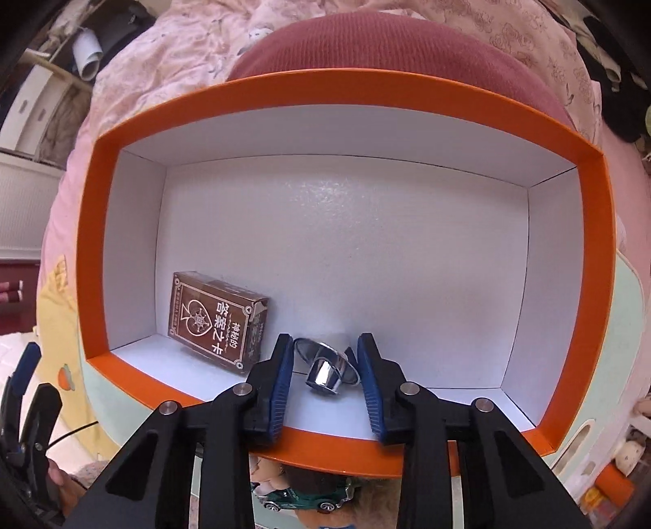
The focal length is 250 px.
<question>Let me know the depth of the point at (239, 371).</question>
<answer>134 millimeters.</answer>
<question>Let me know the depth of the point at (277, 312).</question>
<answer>143 millimeters.</answer>
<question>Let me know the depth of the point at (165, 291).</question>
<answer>157 millimeters.</answer>
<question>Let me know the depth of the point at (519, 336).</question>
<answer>120 millimeters.</answer>
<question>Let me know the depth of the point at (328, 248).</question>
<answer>136 millimeters.</answer>
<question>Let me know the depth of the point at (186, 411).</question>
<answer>68 millimeters.</answer>
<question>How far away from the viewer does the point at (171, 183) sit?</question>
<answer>150 millimeters.</answer>
